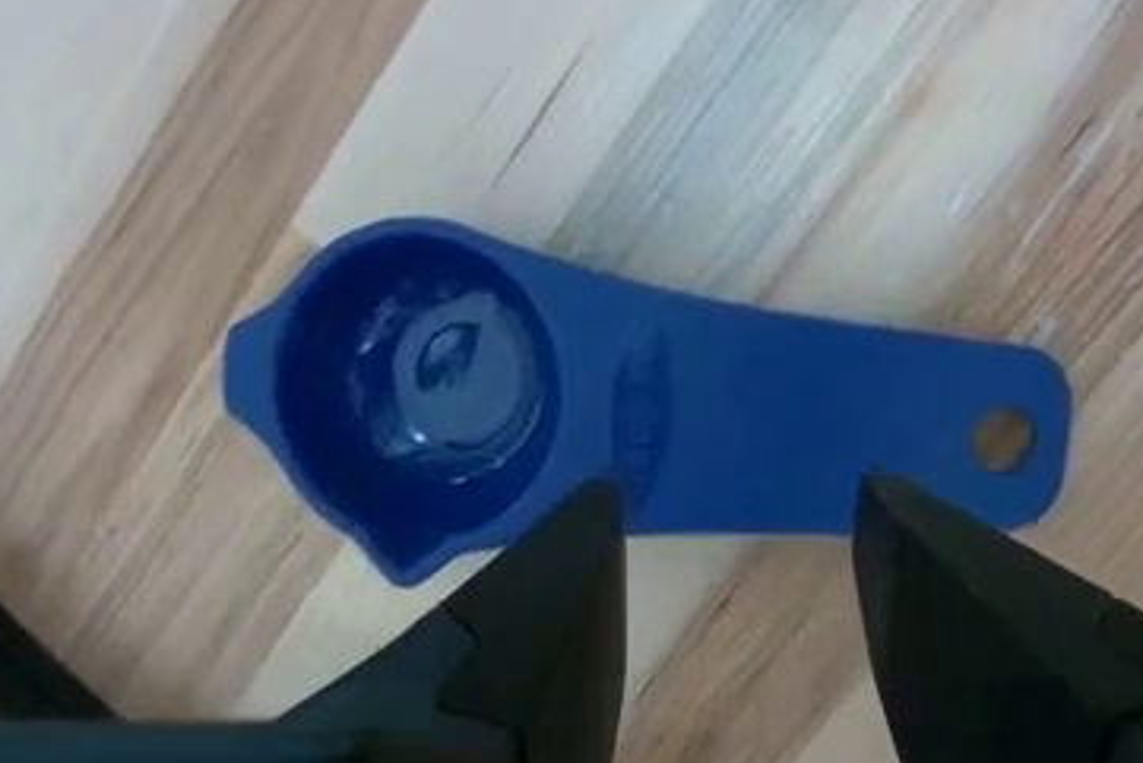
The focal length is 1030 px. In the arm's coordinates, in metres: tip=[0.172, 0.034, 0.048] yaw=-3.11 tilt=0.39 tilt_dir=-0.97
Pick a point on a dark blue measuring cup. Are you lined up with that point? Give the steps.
Dark blue measuring cup: at (460, 375)
Going straight down, the gripper lands at: (777, 464)
Gap right in the image ~ -0.056 m
Gap up in the image ~ 0.012 m
Image right, in the arm's axes = (cos(yaw), sin(yaw)) = (cos(-3.11), sin(-3.11)) = (-1.000, -0.032)
Image up, in the arm's axes = (-sin(yaw), cos(yaw)) = (0.032, -1.000)
Move = gap right * image right + gap up * image up = -0.056 * (-1.000, -0.032) + 0.012 * (0.032, -1.000) = (0.056, -0.010) m
Target = tip + move = (0.172, 0.034) + (0.056, -0.010) = (0.228, 0.024) m
Distance to move = sqrt(0.056**2 + (-0.010)**2) = 0.057 m
Lined up (within 0.02 m)? 0.057 >= 0.02, so no
